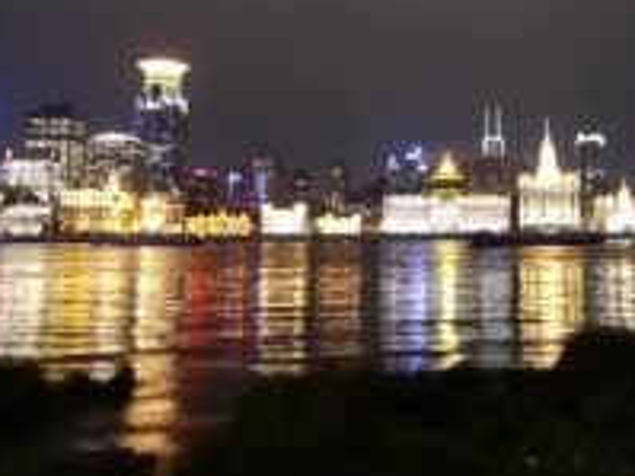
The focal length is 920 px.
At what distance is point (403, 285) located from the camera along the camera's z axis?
66.9 meters

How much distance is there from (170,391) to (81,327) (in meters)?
17.1

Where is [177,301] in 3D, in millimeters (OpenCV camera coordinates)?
(-7226, 3323, 51916)

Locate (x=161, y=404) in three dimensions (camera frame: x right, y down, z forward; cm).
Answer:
(-313, 342, 2049)

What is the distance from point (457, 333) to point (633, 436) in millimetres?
19815

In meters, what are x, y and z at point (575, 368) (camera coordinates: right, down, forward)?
(5.39, 2.74, 18.83)

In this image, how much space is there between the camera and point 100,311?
45564mm

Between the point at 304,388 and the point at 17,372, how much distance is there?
329 inches

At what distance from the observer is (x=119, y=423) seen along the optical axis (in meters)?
18.5

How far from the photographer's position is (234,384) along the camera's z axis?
22663mm

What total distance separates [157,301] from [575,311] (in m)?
22.5

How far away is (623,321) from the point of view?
3756 centimetres

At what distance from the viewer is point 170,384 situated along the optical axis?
22982 mm

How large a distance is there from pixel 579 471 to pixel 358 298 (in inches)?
1644

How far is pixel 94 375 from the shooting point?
24423 mm

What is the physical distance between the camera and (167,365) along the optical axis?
2646 centimetres

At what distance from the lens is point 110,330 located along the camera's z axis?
3661 centimetres
